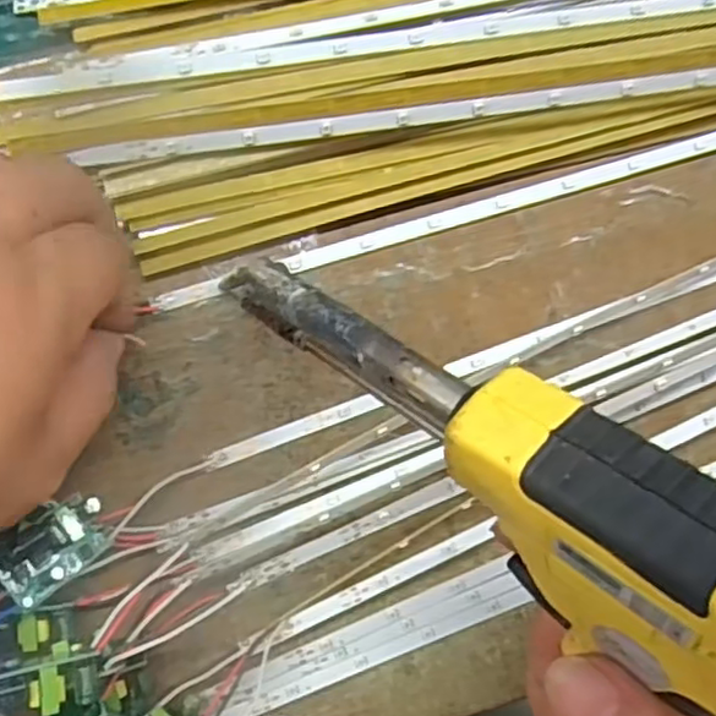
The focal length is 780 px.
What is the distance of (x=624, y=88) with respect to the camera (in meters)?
0.267

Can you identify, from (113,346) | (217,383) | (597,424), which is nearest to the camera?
(597,424)

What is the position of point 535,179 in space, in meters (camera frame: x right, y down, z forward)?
(0.062, -0.063, 0.282)

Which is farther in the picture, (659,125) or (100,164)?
(659,125)

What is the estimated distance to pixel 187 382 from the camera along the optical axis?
265 millimetres

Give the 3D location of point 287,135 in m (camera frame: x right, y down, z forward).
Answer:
(-0.024, -0.073, 0.254)

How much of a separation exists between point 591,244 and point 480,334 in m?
0.052

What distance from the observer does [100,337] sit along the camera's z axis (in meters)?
0.228

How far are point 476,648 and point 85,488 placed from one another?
15.0cm

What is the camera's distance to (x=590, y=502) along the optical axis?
0.169 m

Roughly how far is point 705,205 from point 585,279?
5.2 centimetres

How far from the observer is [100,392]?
0.222m

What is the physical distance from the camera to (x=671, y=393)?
0.937 feet

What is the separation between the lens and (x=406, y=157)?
0.893 ft

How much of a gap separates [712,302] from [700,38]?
0.298 ft

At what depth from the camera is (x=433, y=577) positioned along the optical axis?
0.270 m

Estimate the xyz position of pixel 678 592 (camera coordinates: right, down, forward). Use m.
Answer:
(0.063, 0.046, 0.159)

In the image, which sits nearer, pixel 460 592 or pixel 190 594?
pixel 190 594

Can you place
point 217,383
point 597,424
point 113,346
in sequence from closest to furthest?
point 597,424 < point 113,346 < point 217,383

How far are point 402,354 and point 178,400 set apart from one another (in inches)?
3.68

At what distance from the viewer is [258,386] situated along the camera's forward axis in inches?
10.67

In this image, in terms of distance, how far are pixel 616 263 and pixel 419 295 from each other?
0.073 metres

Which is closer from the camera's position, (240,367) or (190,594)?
(190,594)
